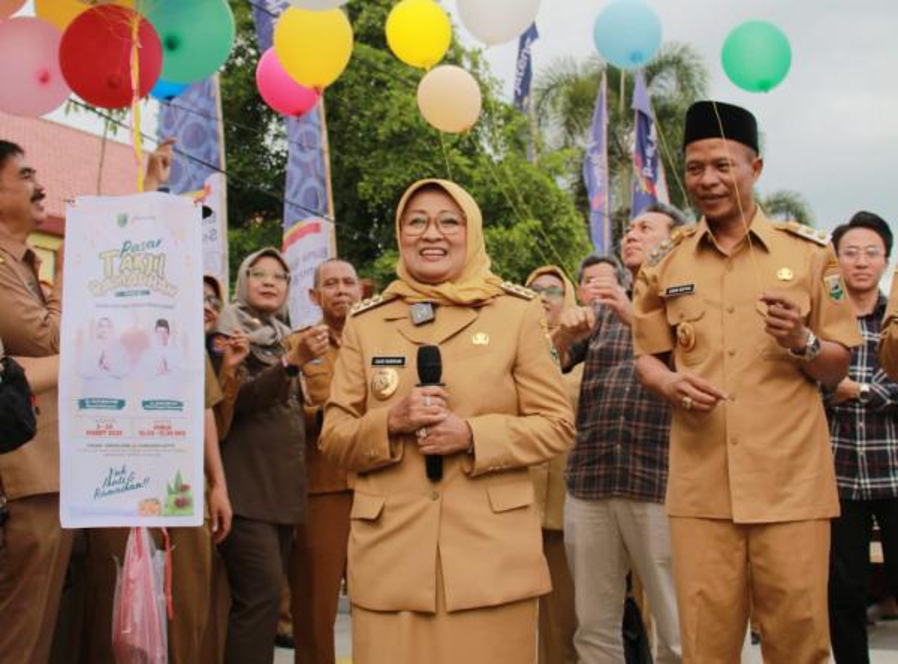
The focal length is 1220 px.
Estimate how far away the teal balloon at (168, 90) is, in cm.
691.4
